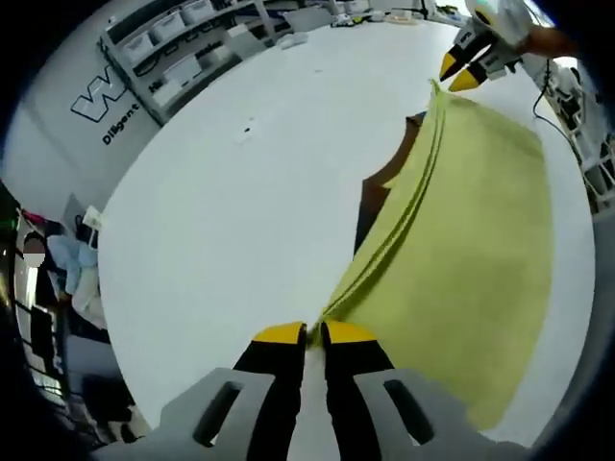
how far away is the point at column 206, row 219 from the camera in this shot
9.0 in
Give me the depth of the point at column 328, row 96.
11.1 in
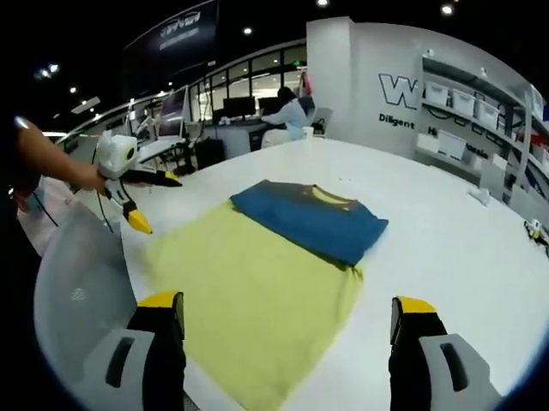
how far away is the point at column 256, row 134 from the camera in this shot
84.3 in
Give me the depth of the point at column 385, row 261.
10.4 in
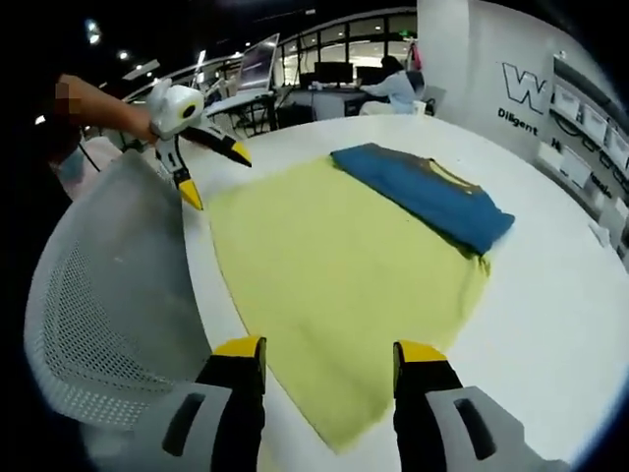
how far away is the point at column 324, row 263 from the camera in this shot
8.4 in
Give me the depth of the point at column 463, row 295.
6.8 in
